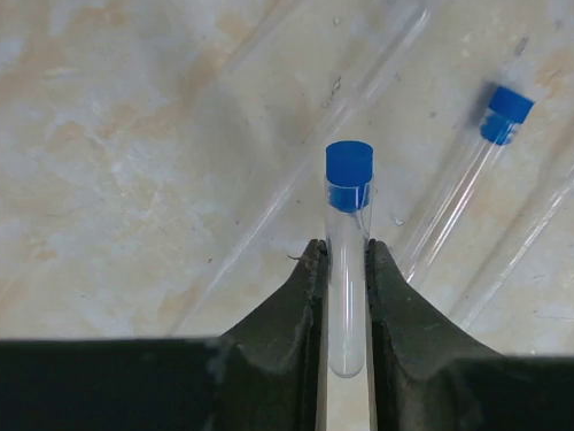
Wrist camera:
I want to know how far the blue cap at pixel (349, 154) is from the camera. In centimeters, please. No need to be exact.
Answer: about 13 centimetres
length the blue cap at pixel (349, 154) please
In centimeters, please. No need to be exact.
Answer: about 2 centimetres
